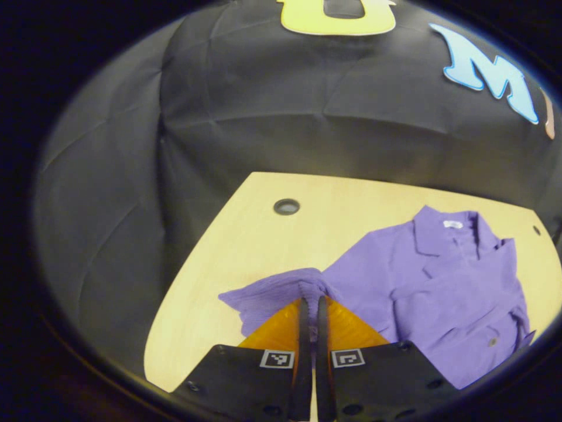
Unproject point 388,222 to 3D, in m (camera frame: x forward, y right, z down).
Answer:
(0.349, 0.227, 0.027)

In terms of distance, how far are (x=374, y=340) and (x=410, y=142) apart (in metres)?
0.51

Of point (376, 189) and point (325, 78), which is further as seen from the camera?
point (376, 189)

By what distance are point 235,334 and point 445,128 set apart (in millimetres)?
660

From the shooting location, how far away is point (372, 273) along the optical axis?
0.26 metres

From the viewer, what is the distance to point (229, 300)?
8.55 inches

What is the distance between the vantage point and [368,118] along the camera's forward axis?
0.38 m

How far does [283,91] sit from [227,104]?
7.25 inches

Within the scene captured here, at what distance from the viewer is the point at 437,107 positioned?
0.27 m

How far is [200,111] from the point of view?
0.51 m

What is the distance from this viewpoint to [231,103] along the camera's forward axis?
1.549 ft

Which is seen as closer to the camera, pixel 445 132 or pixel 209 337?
pixel 209 337

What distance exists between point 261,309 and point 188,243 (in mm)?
856

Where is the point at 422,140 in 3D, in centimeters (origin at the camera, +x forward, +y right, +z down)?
(35.0, 35.8, -21.7)

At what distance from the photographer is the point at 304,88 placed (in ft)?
1.27

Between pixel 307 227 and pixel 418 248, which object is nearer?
pixel 418 248

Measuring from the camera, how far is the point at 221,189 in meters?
0.71

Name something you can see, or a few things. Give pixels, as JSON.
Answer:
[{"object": "sleeve", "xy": [277, 290]}]
